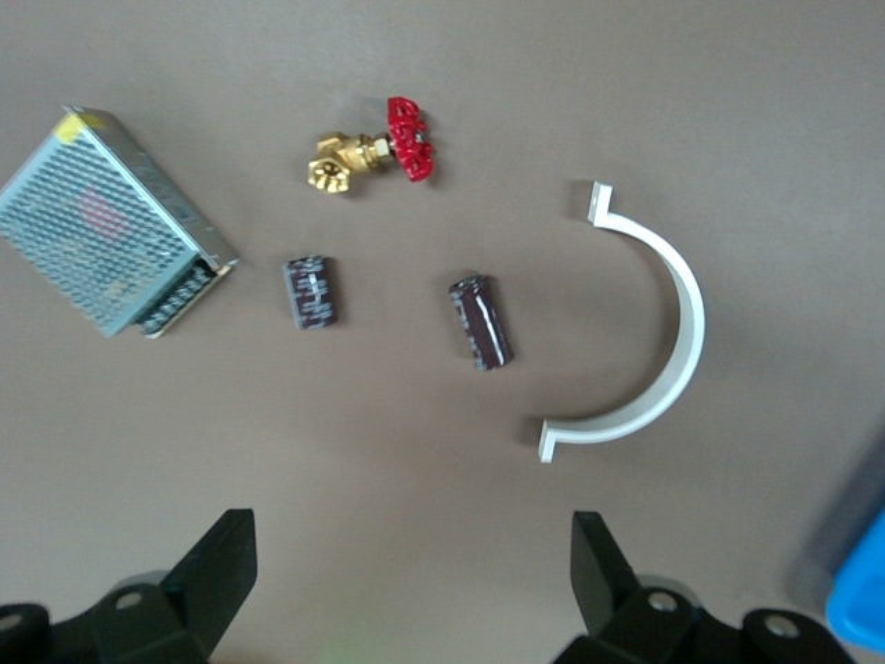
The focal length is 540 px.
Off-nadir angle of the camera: 18 deg
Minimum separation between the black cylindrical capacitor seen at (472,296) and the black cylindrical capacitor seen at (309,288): 8.1 centimeters
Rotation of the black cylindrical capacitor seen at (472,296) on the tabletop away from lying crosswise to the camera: 69 deg
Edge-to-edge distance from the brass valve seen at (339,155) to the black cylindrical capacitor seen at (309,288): 4.7 centimeters
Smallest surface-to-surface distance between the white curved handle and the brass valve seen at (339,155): 12.6 centimeters
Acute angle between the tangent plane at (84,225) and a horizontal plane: 7 deg
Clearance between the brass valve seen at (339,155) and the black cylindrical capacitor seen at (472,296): 8.8 centimeters
